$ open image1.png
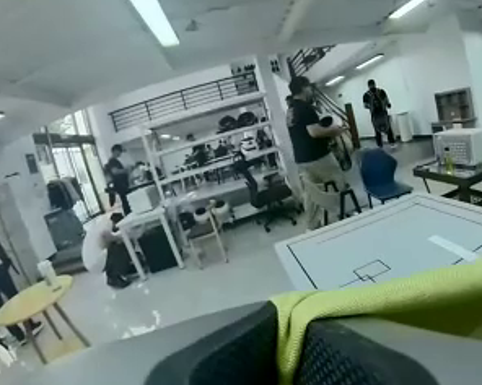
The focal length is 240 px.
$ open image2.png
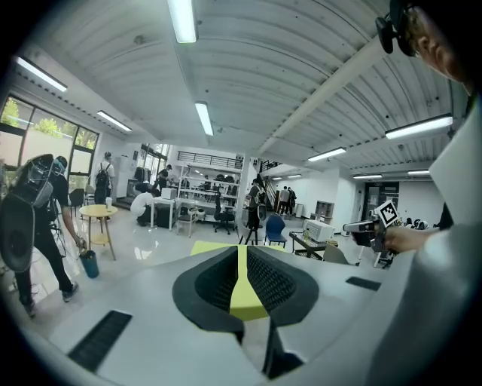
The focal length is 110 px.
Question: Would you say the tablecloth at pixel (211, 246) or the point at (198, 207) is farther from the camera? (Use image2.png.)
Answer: the point at (198, 207)

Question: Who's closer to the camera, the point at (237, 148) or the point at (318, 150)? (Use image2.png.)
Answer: The point at (318, 150) is closer.

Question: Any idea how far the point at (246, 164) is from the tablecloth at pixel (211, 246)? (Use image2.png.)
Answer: Around 4.17 metres.

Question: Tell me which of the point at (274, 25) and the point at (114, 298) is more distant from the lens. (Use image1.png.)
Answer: That would be the point at (274, 25).

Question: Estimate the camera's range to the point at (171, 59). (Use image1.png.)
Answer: It's 4.39 metres away.

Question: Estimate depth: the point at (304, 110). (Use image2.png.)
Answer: Depth: 1.80 metres.

